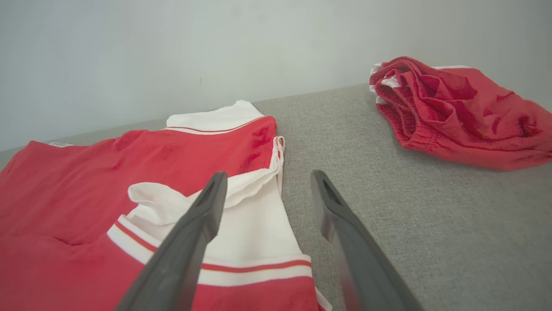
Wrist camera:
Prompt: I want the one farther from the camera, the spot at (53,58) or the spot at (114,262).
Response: the spot at (53,58)

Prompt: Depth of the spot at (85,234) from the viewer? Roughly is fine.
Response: ~18 cm

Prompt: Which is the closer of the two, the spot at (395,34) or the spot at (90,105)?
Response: the spot at (395,34)

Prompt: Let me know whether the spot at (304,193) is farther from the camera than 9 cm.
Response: yes

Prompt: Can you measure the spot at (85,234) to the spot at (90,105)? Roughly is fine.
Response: ~47 cm

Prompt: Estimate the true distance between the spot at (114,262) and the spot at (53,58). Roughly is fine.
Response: ~53 cm

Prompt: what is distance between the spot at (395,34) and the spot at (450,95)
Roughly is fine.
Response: ~32 cm

